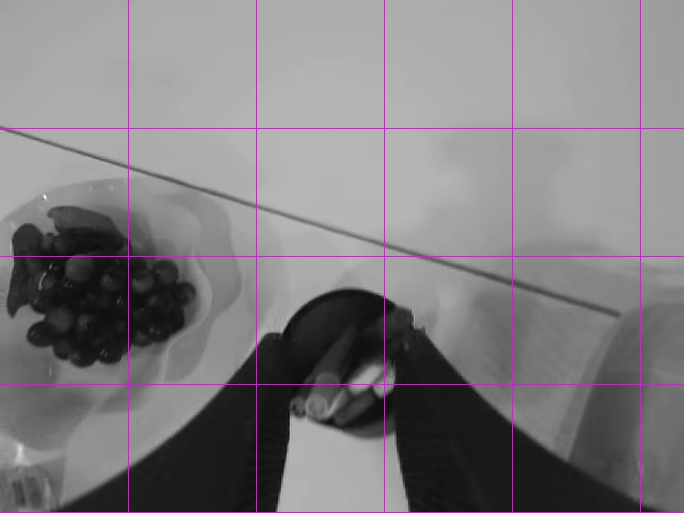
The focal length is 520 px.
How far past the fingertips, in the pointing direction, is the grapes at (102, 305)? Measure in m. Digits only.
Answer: 0.22
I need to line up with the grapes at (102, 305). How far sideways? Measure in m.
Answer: left 0.16
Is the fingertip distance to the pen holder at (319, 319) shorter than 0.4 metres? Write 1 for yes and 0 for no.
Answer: 1
